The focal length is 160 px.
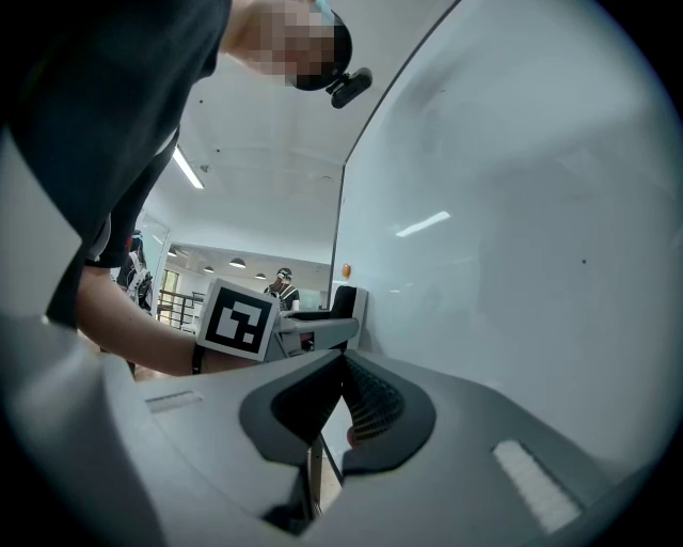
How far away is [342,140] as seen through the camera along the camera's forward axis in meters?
2.21

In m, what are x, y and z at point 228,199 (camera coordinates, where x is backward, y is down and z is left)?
(-3.344, -1.791, 2.868)

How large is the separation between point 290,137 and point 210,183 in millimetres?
2281

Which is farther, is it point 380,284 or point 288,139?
point 288,139

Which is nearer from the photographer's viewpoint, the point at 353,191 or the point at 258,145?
the point at 353,191

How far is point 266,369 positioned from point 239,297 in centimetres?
10.0

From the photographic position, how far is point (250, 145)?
223.3 cm

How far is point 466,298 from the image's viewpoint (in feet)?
0.34

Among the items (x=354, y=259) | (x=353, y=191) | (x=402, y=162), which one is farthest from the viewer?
(x=353, y=191)

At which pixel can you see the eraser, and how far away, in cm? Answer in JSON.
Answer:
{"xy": [348, 303], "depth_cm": 25.0}

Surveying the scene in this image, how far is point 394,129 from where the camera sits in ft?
0.77

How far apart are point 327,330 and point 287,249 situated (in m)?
4.10

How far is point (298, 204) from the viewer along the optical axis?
387.5 centimetres

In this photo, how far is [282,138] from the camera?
2.17 meters

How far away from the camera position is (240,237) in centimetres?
359.5

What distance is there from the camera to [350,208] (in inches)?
15.70

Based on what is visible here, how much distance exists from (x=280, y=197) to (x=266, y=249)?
1.36 meters

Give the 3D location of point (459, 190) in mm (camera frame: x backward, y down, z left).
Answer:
(-117, -71, -103)
